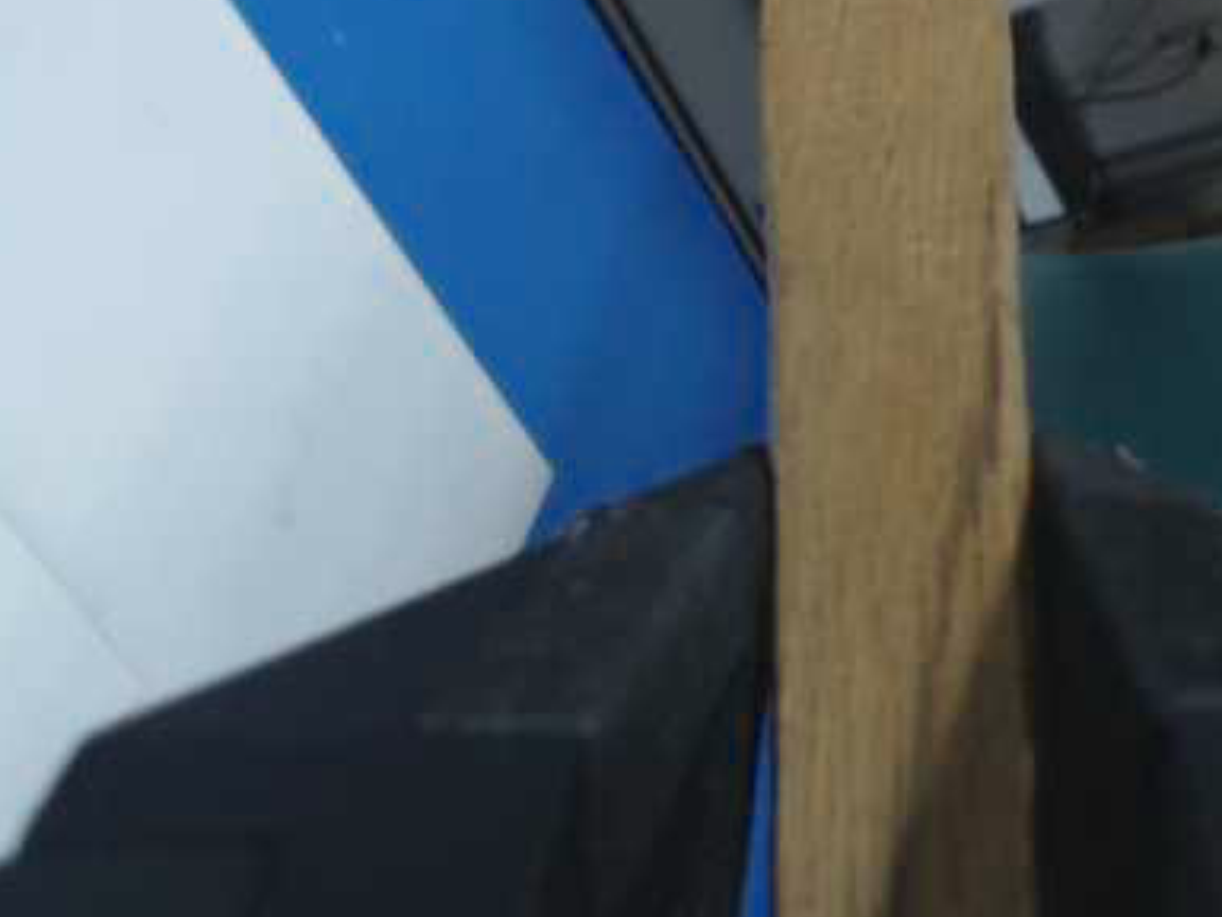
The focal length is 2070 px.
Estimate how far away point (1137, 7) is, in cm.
222.4
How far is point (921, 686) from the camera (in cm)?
13.1
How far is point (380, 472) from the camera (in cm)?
44.9
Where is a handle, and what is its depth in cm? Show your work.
Position in the image: (895, 393)
Edge pixels: (778, 437), (1029, 431)
Size in pixels = √((1029 − 778)² + (437 − 431)²) = 251 px
True size ≈ 1.7 cm
Distance from the camera = focal length × true size / size in pixels = 2070 × 1.7 / 251 = 14.0 cm
